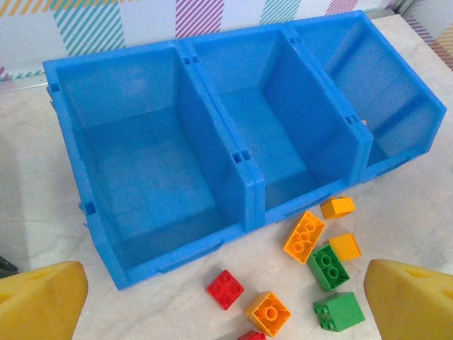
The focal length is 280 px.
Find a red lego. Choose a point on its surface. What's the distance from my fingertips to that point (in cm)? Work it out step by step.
Where the fingertips would meet: at (224, 276), depth ≈ 9.3 cm
Red lego: at (225, 290), depth ≈ 31.1 cm
Ahead = object depth − fingertip depth = 31.1 − 9.3 = 21.8 cm
Right of the fingertips ≈ 0.2 cm
Down from the fingertips ≈ 9.9 cm
Straight-line distance = √(ahead² + right² + down²) = √(21.8² + 0.2² + 9.9²) = 23.9 cm
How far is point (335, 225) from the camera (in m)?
0.392
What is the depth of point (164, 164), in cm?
37.9
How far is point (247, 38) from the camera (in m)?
0.370
